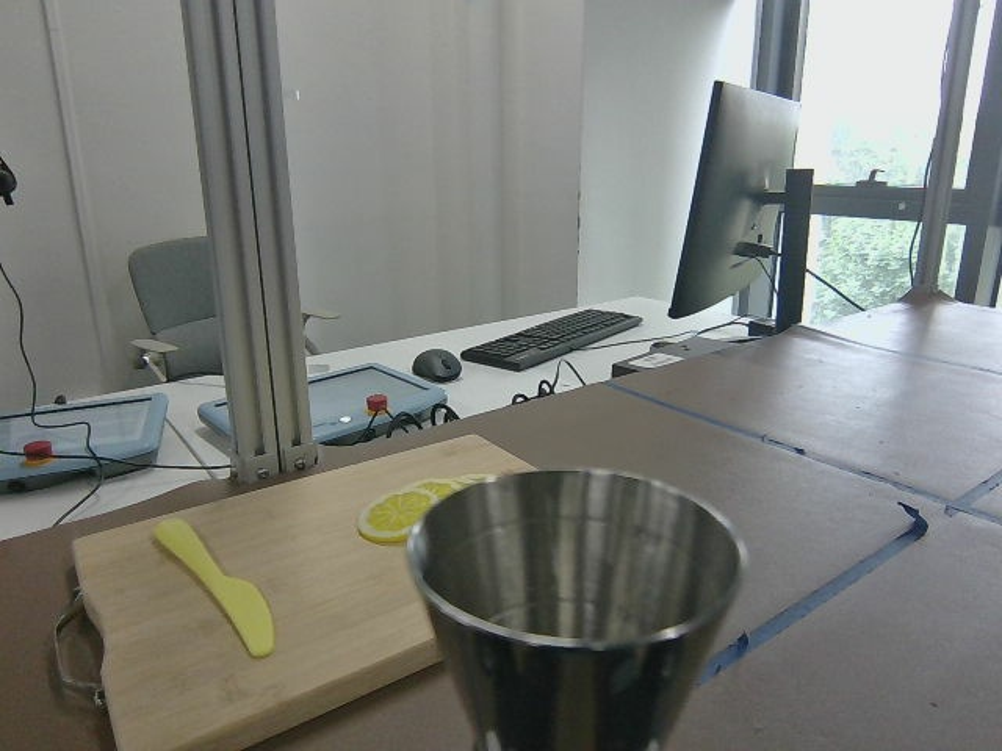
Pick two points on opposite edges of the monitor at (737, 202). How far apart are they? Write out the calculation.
Real size ~ 31.0 cm
Edge pixels: (718, 302), (759, 91)
Size in the image = sqrt((759 - 718)**2 + (302 - 91)**2) = 215 px
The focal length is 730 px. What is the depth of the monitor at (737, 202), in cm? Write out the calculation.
Distance from the camera = focal length * real size / size in the image = 730 * 31.0 / 215 = 105.3 cm
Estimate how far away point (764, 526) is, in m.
0.539
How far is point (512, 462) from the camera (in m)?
0.611
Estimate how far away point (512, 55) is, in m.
2.484
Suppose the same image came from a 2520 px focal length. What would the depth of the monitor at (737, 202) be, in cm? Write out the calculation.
Distance from the camera = focal length * real size / size in the image = 2520 * 31.0 / 215 = 363.3 cm
